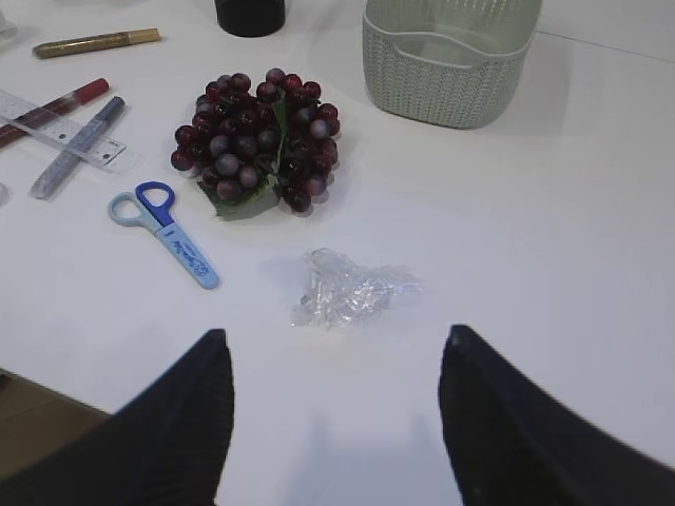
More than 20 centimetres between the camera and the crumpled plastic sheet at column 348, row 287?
yes
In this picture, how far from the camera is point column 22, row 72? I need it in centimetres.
53.9
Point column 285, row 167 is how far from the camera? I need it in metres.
0.433
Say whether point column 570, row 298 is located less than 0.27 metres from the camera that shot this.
no
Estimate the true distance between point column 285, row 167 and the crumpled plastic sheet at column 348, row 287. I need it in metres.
0.118
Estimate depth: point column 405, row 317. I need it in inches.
14.9
